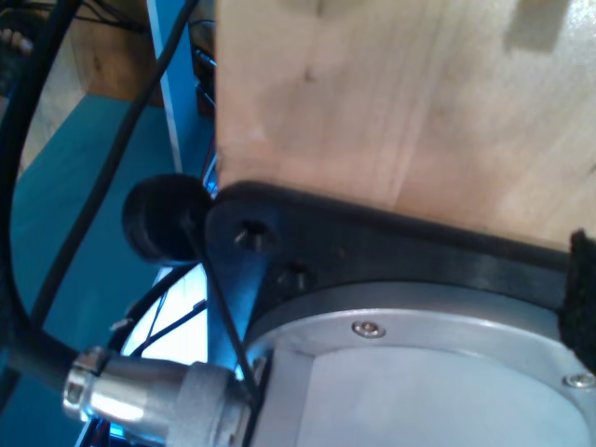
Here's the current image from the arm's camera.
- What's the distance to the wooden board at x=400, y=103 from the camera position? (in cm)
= 10.8
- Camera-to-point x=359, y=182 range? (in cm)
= 12.5
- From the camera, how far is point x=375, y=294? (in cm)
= 13.7
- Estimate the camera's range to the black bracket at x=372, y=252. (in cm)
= 13.4
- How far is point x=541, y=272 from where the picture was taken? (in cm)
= 12.7
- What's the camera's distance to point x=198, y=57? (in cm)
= 103.6
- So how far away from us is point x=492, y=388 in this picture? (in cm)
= 13.8
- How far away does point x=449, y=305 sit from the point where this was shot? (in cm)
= 13.2
